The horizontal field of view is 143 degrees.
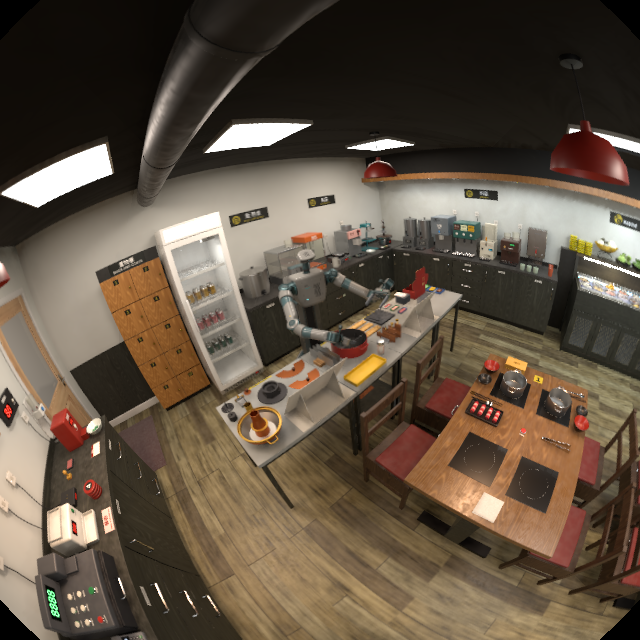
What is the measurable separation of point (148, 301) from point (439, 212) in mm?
4359

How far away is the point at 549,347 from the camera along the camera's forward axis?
7.981ft

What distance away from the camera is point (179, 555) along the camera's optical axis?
38.59 inches

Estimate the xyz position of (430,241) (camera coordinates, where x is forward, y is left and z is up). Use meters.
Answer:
(3.839, -1.831, 1.301)

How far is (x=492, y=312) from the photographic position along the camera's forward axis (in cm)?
316.8

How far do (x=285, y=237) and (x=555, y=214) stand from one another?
3934 mm

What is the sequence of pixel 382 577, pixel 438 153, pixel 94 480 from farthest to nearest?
pixel 438 153 > pixel 382 577 > pixel 94 480

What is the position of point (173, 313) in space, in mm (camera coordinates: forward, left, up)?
(2389, 1539, 68)

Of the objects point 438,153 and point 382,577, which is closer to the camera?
point 382,577

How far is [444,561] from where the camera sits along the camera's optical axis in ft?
3.184

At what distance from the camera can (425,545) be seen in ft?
3.662

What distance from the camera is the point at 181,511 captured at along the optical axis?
149.2 centimetres

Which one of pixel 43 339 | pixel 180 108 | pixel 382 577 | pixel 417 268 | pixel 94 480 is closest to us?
pixel 180 108

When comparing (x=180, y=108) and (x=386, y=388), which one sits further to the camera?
(x=386, y=388)

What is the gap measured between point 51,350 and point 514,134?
5187 mm

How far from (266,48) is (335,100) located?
43.68 inches

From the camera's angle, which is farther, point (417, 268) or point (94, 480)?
point (417, 268)

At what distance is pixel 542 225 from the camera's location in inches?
97.69

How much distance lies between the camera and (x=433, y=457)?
1053 mm

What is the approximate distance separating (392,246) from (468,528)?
416.4 cm

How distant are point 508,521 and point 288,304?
2.017 meters

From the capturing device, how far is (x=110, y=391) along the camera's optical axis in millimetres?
2299

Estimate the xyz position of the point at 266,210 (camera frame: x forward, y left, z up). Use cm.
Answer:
(311.8, 70.6, 144.4)
